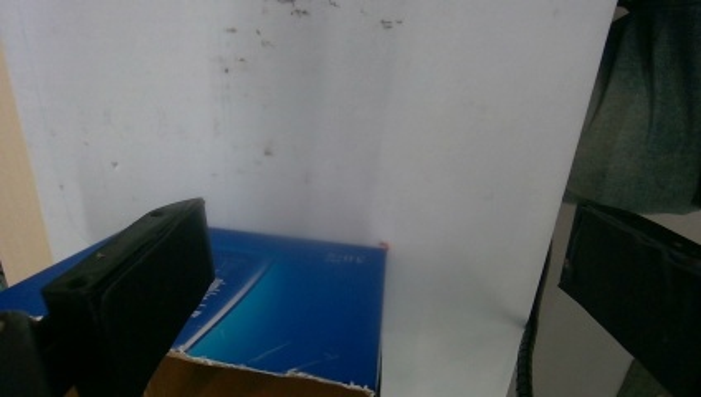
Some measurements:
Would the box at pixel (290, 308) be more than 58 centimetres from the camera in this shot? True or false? false
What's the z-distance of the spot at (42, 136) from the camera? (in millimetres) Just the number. 345
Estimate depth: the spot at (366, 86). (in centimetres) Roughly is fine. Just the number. 29
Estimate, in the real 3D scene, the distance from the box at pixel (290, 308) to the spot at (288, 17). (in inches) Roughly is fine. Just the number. 9
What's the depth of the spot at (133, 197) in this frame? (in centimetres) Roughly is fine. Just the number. 35
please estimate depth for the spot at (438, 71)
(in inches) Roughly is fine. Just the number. 11
